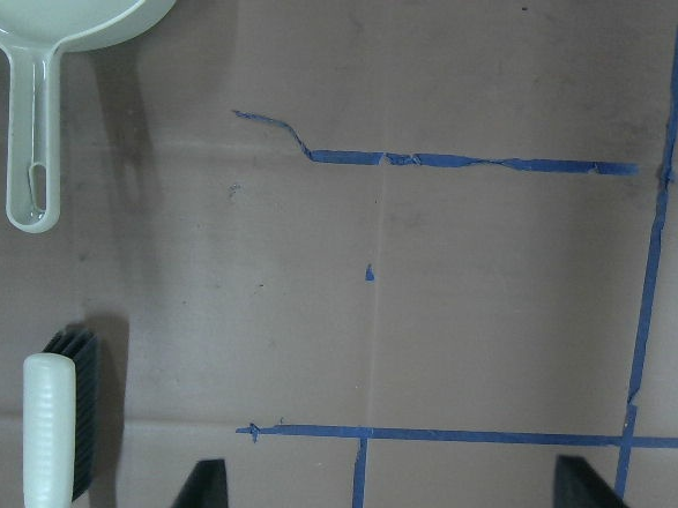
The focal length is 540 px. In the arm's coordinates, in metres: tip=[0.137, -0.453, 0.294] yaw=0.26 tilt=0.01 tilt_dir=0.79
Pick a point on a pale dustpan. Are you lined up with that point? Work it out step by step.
Pale dustpan: pixel (35, 31)
Going straight down, the gripper lands at: (360, 308)
Gap right in the picture ≈ -0.250 m
Gap up in the picture ≈ 0.226 m
Picture right, in the arm's axes = (cos(yaw), sin(yaw)) = (cos(0.26), sin(0.26)) = (0.966, 0.257)
Picture up, in the arm's axes = (-sin(yaw), cos(yaw)) = (-0.257, 0.966)
Move = gap right * picture right + gap up * picture up = -0.250 * (0.966, 0.257) + 0.226 * (-0.257, 0.966) = (-0.300, 0.154) m
New position = tip + move = (0.137, -0.453) + (-0.300, 0.154) = (-0.163, -0.299) m
Distance to move = sqrt((-0.300)^2 + 0.154^2) = 0.337 m
Lined up (within 0.02 m)? 0.337 >= 0.02, so no
